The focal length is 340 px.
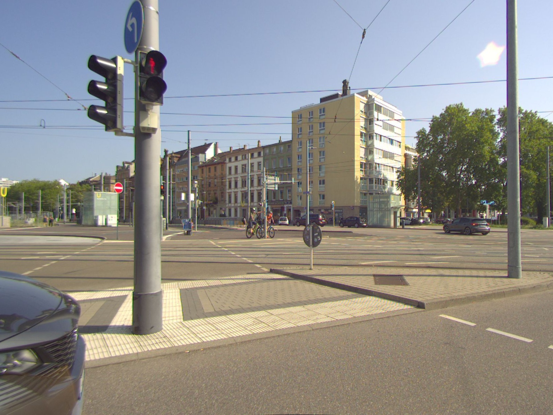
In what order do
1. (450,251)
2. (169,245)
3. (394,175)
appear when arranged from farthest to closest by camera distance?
(394,175), (169,245), (450,251)

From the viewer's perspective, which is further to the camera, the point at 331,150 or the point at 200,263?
the point at 331,150

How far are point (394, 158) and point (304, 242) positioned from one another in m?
65.8

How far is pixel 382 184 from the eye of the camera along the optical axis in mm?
65585

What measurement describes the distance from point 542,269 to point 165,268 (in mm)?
9547

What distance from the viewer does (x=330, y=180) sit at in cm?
6403

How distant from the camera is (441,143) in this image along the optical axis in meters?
58.6

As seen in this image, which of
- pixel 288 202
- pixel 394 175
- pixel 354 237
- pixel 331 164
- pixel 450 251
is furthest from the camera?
pixel 288 202

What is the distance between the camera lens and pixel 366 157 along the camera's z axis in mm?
63780

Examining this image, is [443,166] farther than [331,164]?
No

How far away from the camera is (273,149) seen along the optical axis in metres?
76.2

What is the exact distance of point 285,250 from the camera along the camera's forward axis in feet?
44.0

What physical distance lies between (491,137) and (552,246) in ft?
155

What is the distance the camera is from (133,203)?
13.6 feet

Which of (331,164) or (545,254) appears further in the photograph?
(331,164)

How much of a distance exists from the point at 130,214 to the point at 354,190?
58823 mm

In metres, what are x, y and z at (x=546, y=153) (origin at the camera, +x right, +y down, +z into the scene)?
(42.04, -8.06, 50.36)

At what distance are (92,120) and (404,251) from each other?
11.6 metres

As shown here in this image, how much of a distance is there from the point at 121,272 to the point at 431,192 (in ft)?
171

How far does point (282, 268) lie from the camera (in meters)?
8.49

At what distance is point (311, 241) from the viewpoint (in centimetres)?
862

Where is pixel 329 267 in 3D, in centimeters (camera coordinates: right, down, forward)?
(131, 142, 826)

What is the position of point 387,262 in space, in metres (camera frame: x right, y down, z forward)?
(3.33, 1.57, 9.91)
